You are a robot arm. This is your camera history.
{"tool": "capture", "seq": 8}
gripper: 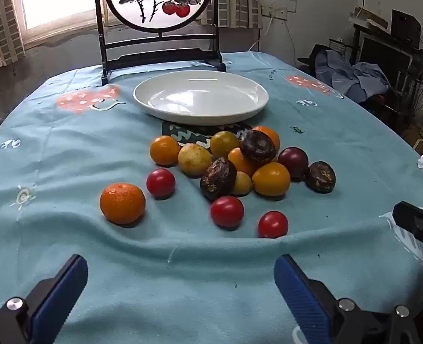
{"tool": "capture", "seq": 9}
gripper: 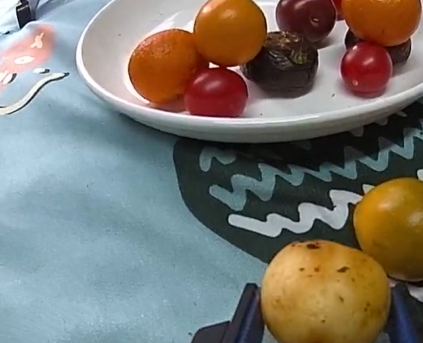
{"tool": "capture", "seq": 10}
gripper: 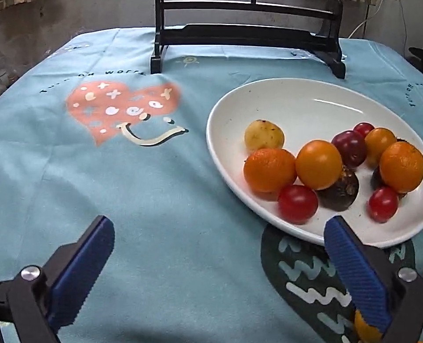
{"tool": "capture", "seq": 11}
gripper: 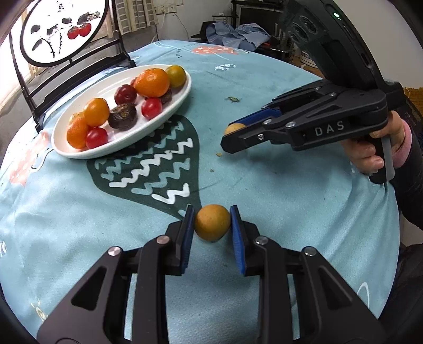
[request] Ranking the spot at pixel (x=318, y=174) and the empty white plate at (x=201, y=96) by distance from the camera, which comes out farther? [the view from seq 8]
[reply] The empty white plate at (x=201, y=96).
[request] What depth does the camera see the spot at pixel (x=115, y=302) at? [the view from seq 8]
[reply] About 13.5 cm.
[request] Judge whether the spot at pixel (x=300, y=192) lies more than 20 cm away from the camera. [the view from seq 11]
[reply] No.
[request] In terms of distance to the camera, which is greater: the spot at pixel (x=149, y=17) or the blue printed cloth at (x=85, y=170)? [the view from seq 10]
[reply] The spot at pixel (x=149, y=17).
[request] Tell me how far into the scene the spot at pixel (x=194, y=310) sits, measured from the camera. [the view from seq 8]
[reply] About 14.0 cm.
